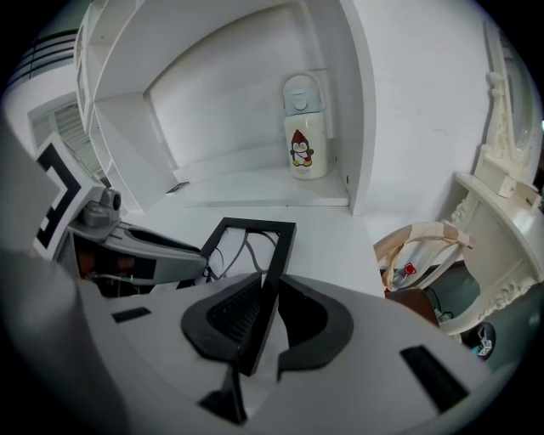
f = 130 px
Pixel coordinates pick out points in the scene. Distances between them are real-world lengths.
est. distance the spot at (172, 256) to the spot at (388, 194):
55.8 cm
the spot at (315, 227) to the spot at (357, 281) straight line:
9.1 cm
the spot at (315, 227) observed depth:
18.2 cm
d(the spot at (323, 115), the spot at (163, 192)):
65.4 cm
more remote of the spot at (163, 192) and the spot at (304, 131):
The spot at (163, 192)
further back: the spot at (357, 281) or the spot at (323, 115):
The spot at (323, 115)
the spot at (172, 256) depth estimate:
9.5 cm
